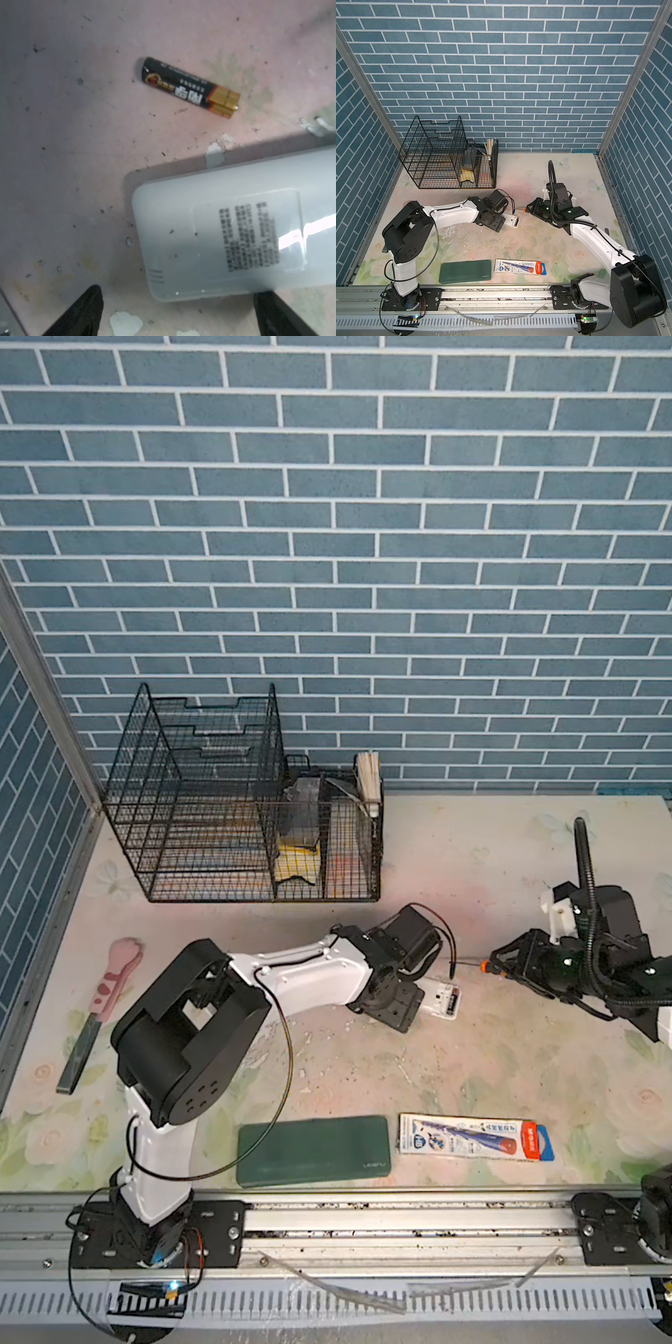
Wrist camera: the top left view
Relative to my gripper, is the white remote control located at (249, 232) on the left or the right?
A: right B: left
A
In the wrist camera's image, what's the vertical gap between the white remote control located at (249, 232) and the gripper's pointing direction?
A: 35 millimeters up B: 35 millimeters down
A
